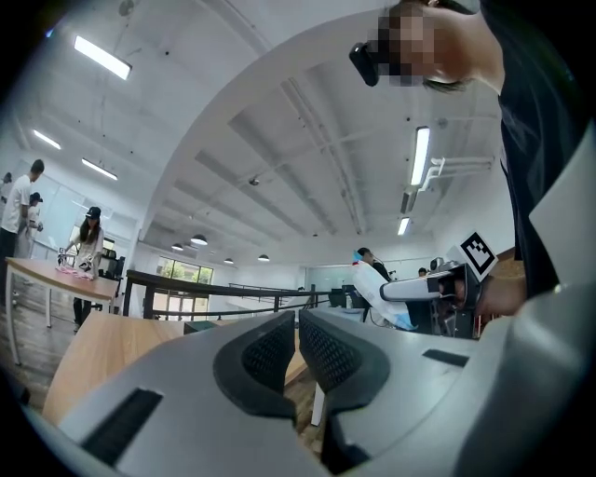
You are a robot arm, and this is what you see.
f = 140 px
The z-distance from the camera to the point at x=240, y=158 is 117.7 in.
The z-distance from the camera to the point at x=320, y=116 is 71.1 in.
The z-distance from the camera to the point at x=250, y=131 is 89.4 in.
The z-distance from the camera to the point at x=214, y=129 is 35.7 in.
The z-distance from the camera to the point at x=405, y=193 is 96.9 in.
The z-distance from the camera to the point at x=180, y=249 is 216.1 in.
